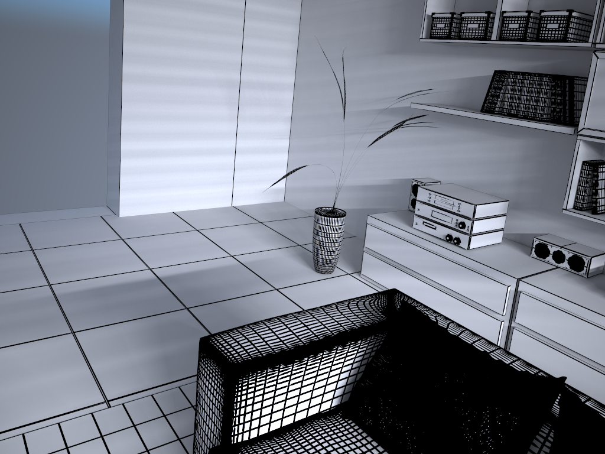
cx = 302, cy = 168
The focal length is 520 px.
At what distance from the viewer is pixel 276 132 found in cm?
511

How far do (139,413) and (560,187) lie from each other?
2.48m

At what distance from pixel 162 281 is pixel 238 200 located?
6.02 ft

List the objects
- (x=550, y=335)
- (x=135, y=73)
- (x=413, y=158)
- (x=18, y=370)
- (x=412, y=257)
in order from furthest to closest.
(x=135, y=73) → (x=413, y=158) → (x=412, y=257) → (x=550, y=335) → (x=18, y=370)

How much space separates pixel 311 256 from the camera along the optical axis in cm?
392

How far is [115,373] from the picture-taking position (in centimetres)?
230

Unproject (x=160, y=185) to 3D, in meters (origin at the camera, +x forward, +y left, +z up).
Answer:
(4.54, 1.24, -0.15)

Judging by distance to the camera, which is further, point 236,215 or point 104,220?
point 236,215

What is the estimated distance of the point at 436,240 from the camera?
312 centimetres

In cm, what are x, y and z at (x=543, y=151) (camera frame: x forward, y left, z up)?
(308, -142, 10)

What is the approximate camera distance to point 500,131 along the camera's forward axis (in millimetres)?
3300

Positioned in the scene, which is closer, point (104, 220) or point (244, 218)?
point (104, 220)

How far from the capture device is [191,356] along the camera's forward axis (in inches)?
98.0

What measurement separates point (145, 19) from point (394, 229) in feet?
8.40

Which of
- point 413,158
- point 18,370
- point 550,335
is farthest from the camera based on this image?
point 413,158

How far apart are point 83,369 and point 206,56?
2.90m

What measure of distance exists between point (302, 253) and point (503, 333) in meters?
1.63

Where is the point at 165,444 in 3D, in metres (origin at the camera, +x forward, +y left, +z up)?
(1.92, 0.50, -1.01)

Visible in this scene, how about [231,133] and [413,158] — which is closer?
[413,158]

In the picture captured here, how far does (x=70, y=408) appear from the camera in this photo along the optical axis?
2.06 metres

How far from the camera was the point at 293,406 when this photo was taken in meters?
1.65

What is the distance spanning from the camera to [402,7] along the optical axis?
12.9 ft

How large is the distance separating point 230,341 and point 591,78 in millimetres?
2114
